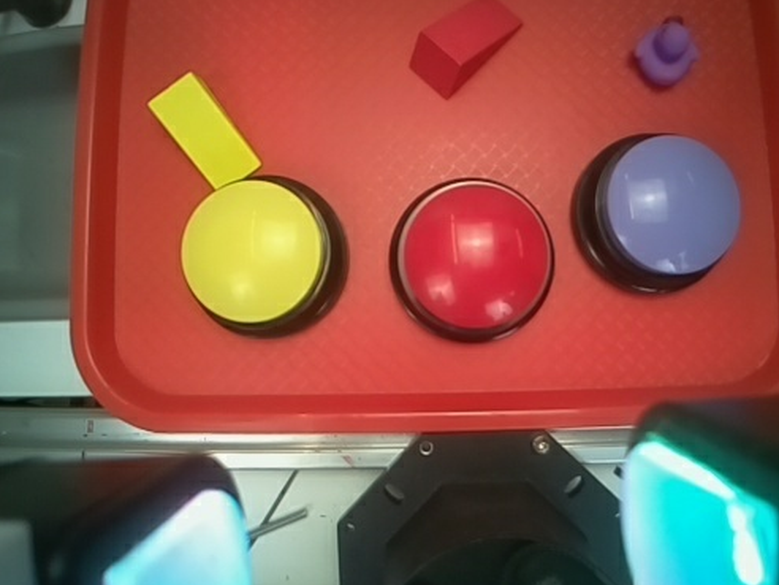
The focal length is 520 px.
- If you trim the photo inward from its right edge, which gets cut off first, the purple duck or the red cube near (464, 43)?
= the purple duck
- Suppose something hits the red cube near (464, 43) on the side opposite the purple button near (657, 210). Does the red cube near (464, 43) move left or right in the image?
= right
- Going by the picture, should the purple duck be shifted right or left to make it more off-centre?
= right
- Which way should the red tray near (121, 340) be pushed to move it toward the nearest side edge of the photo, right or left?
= left
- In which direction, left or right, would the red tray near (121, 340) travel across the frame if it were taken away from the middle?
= left
